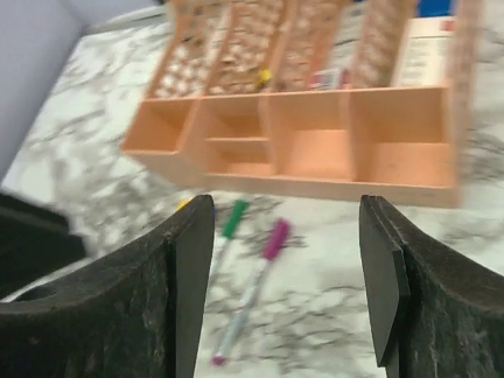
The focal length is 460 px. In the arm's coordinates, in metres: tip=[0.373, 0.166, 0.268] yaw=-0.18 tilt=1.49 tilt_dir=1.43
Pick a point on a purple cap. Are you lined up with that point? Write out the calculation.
Purple cap: at (278, 236)
Going straight down, the gripper lands at: (441, 346)
Error right in the image ≈ -0.133 m
Error up in the image ≈ 0.109 m
Image right, in the arm's axes = (cos(yaw), sin(yaw)) = (cos(-0.18), sin(-0.18)) = (0.984, -0.179)
Image up, in the arm's axes = (-sin(yaw), cos(yaw)) = (0.179, 0.984)
Move = error right × image right + error up × image up = -0.133 × (0.984, -0.179) + 0.109 × (0.179, 0.984) = (-0.111, 0.131) m
New position = tip + move = (0.373, 0.166) + (-0.111, 0.131) = (0.262, 0.297) m
Distance to move = √((-0.111)² + 0.131²) = 0.172 m
Lined up (within 0.02 m)? 0.172 ≥ 0.02, so no
